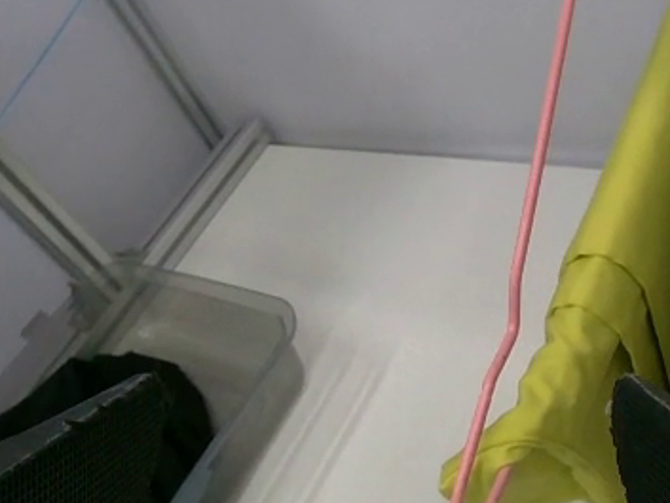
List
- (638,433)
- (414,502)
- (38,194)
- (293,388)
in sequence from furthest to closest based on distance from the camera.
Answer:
(38,194)
(293,388)
(414,502)
(638,433)

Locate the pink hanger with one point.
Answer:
[530, 202]

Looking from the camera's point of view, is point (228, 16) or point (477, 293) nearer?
point (477, 293)

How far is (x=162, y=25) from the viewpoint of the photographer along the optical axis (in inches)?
39.15

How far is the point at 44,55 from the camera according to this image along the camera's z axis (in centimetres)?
89.8

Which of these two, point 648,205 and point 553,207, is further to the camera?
point 553,207

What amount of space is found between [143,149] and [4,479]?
38.14 inches

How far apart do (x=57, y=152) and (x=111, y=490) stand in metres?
0.868

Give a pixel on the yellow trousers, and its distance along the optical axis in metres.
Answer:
(657, 230), 0.314 metres

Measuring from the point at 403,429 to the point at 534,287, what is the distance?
0.182 meters

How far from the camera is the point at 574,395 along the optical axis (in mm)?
274

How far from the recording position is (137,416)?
0.137 meters

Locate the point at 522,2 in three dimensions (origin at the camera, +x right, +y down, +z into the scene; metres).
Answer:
(0.175, -0.231, 0.687)

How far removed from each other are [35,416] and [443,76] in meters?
0.526

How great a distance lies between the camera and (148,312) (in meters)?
0.860

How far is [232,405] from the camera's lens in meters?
0.735

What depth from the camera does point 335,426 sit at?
2.216 ft

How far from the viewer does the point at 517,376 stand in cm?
63.7

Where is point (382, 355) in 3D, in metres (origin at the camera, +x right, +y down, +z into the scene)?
(0.046, 0.100, 0.709)
